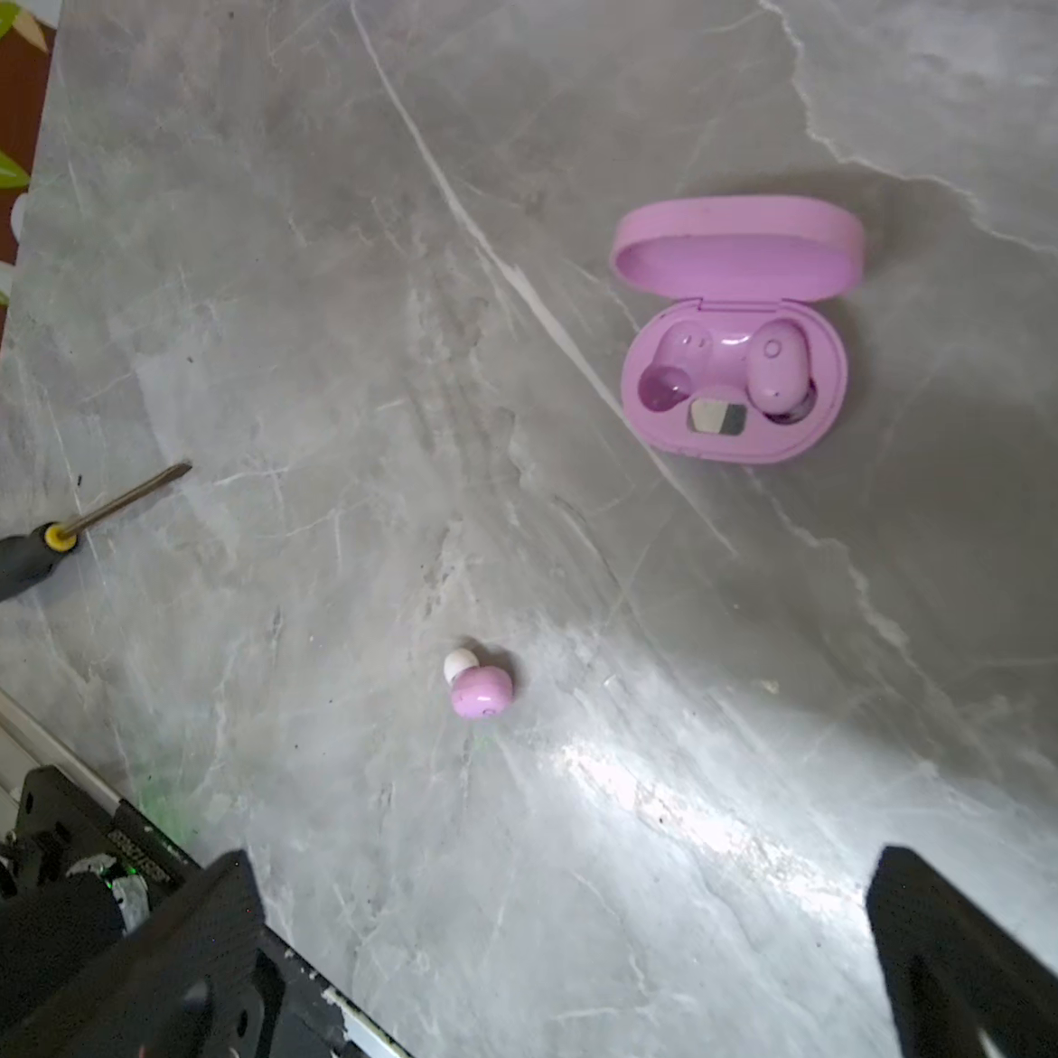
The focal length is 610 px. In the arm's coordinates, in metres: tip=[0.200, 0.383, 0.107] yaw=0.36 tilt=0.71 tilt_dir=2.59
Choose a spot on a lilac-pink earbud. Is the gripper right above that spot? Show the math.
Lilac-pink earbud: pixel (482, 694)
Going straight down, the gripper lands at: (704, 744)
Error right in the image ≈ -0.069 m
Error up in the image ≈ 0.011 m
Image right, in the arm's axes = (cos(yaw), sin(yaw)) = (cos(0.36), sin(0.36)) = (0.936, 0.352)
Image up, in the arm's axes = (-sin(yaw), cos(yaw)) = (-0.352, 0.936)
Move = error right × image right + error up × image up = -0.069 × (0.936, 0.352) + 0.011 × (-0.352, 0.936) = (-0.068, -0.014) m
Target = tip + move = (0.200, 0.383) + (-0.068, -0.014) = (0.132, 0.369) m
Distance to move = √((-0.068)² + (-0.014)²) = 0.069 m
Lined up (within 0.02 m)? 0.069 ≥ 0.02, so no
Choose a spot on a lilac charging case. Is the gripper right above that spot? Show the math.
Lilac charging case: pixel (742, 254)
Going straight down, the gripper lands at: (704, 744)
Error right in the image ≈ 0.021 m
Error up in the image ≈ 0.119 m
Image right, in the arm's axes = (cos(yaw), sin(yaw)) = (cos(0.36), sin(0.36)) = (0.936, 0.352)
Image up, in the arm's axes = (-sin(yaw), cos(yaw)) = (-0.352, 0.936)
Move = error right × image right + error up × image up = 0.021 × (0.936, 0.352) + 0.119 × (-0.352, 0.936) = (-0.022, 0.119) m
Target = tip + move = (0.200, 0.383) + (-0.022, 0.119) = (0.178, 0.502) m
Distance to move = √((-0.022)² + 0.119²) = 0.121 m
Lined up (within 0.02 m)? 0.121 ≥ 0.02, so no
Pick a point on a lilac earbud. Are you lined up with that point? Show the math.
Lilac earbud: pixel (778, 359)
Going straight down, the gripper lands at: (704, 744)
Error right in the image ≈ 0.028 m
Error up in the image ≈ 0.096 m
Image right, in the arm's axes = (cos(yaw), sin(yaw)) = (cos(0.36), sin(0.36)) = (0.936, 0.352)
Image up, in the arm's axes = (-sin(yaw), cos(yaw)) = (-0.352, 0.936)
Move = error right × image right + error up × image up = 0.028 × (0.936, 0.352) + 0.096 × (-0.352, 0.936) = (-0.008, 0.100) m
Target = tip + move = (0.200, 0.383) + (-0.008, 0.100) = (0.192, 0.483) m
Distance to move = √((-0.008)² + 0.100²) = 0.100 m
Lined up (within 0.02 m)? 0.100 ≥ 0.02, so no
